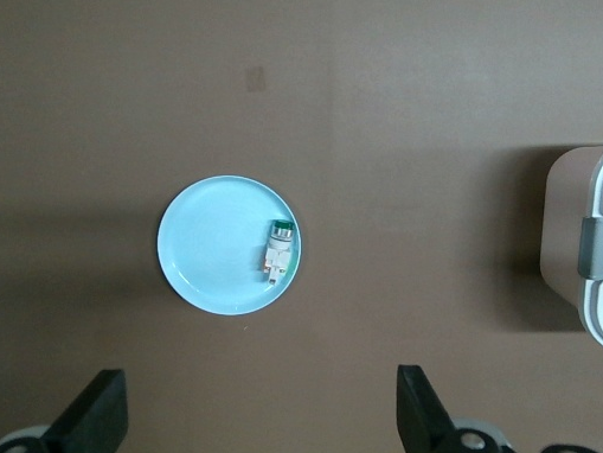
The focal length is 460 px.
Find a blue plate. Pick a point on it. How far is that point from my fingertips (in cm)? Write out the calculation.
Where the fingertips would meet: at (264, 378), depth ≈ 16.4 cm
Blue plate: at (216, 223), depth ≈ 60.1 cm
Ahead = object depth − fingertip depth = 60.1 − 16.4 = 43.7 cm
Right of the fingertips ≈ -9.0 cm
Down from the fingertips ≈ -3.8 cm
Distance = √(ahead² + right² + down²) = √(43.7² + (-9.0)² + (-3.8)²) = 44.8 cm
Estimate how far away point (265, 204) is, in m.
0.597
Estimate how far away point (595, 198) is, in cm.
45.9
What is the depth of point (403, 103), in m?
0.585
